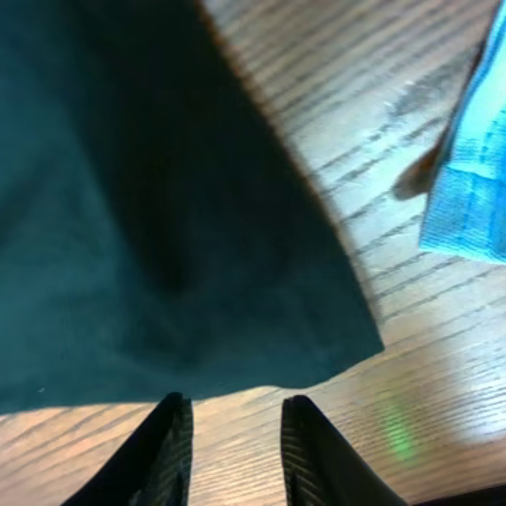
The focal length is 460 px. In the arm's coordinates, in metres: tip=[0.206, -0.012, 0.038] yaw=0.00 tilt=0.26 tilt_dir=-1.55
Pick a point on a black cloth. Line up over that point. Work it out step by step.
Black cloth: pixel (65, 250)
Spot straight below the gripper: (234, 265)
Gap right in the image ≈ -0.048 m
Gap up in the image ≈ 0.005 m
Image right, in the arm's axes = (cos(yaw), sin(yaw)) = (cos(0.00), sin(0.00)) = (1.000, 0.000)
Image up, in the arm's axes = (-sin(yaw), cos(yaw)) = (0.000, 1.000)
Move = gap right · image right + gap up · image up = -0.048 · (1.000, 0.000) + 0.005 · (0.000, 1.000) = (-0.048, 0.005) m
Goal = tip + move = (0.206, -0.012) + (-0.048, 0.005) = (0.158, -0.007) m
Length of the move = √((-0.048)² + 0.005²) = 0.048 m
Lined up already (within 0.02 m)? 0.048 ≥ 0.02, so no
